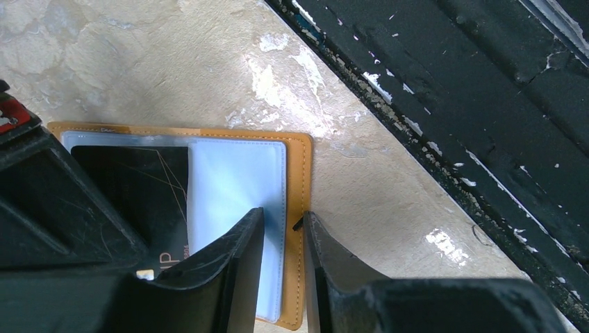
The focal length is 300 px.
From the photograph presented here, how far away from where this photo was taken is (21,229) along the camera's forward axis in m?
0.11

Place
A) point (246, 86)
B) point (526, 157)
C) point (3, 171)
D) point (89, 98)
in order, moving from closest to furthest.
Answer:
point (3, 171), point (526, 157), point (246, 86), point (89, 98)

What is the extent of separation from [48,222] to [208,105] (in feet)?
0.28

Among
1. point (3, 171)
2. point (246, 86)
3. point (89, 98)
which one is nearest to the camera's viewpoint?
point (3, 171)

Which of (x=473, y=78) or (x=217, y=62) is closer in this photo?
(x=473, y=78)

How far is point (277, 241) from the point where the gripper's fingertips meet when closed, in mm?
15

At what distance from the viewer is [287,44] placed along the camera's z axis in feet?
0.46

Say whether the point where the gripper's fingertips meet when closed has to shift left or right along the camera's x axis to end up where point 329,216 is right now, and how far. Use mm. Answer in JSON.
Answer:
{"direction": "right", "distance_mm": 23}

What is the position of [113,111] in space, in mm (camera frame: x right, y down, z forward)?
(-106, -33, 168)

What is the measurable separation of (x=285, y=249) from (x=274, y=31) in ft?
0.35

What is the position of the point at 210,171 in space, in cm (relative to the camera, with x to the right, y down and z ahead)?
(-4.7, 0.1, 15.7)

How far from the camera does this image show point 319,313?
63 millimetres

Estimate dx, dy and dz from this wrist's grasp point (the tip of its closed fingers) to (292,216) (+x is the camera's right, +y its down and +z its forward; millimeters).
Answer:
(5, 0, 4)

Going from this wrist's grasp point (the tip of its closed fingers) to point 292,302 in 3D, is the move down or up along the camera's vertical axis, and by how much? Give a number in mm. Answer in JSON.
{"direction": "down", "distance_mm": 48}

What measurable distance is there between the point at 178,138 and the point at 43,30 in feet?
0.34

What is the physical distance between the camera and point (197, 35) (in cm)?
14.9

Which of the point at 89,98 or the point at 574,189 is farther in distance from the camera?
the point at 89,98

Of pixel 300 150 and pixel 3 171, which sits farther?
pixel 300 150

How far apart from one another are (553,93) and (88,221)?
197mm

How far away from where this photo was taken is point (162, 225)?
16.1 centimetres

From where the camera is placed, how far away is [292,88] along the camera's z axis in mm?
143

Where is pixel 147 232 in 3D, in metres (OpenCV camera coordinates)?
(-0.082, 0.034, 0.161)

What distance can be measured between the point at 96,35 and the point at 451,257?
0.712ft

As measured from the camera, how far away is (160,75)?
6.20 inches

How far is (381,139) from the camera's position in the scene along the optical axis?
138mm

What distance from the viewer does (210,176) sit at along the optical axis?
15.8 centimetres

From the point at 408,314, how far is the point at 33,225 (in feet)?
0.46
